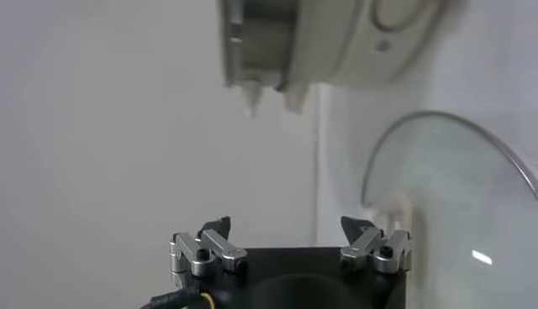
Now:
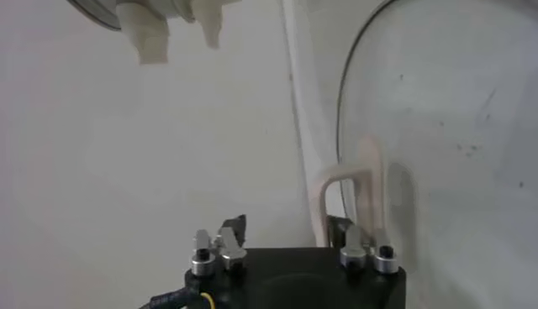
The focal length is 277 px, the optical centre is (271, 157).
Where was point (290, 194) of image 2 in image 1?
[301, 227]
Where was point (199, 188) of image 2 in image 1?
[224, 211]
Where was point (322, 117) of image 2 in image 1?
[348, 167]
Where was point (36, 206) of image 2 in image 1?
[78, 206]
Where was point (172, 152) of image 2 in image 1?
[208, 176]
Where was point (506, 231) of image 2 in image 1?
[482, 248]
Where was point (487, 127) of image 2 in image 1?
[474, 192]
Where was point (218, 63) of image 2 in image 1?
[260, 110]
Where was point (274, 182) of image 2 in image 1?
[289, 215]
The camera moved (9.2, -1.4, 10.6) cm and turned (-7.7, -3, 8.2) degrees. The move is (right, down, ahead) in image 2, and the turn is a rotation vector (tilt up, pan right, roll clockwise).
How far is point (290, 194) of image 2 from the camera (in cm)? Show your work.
In image 1: (301, 227)
Lens distortion: small
Corrected for the turn = (301, 227) rotated by (7.7, 3, -8.2) degrees = (322, 183)
Shift in x = 322 - 290 = 32 px
Pixels from centre = 322 - 271 = 51 px
Depth = (focal length * move right - pixels from centre * move ahead) / shift = (277 * 9.2 - 51 * 10.6) / 32 = (2548.4 - 540.6) / 32 = 2007.8 / 32 = 62.7 cm
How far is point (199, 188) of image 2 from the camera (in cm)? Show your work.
In image 1: (224, 211)
Lens distortion: small
Corrected for the turn = (224, 211) rotated by (7.7, 3, -8.2) degrees = (245, 178)
Shift in x = 245 - 199 = 46 px
Pixels from centre = 245 - 271 = -26 px
Depth = (focal length * move right - pixels from centre * move ahead) / shift = (277 * 9.2 - (-26) * 10.6) / 46 = (2548.4 - (-275.6)) / 46 = 2824 / 46 = 61.4 cm
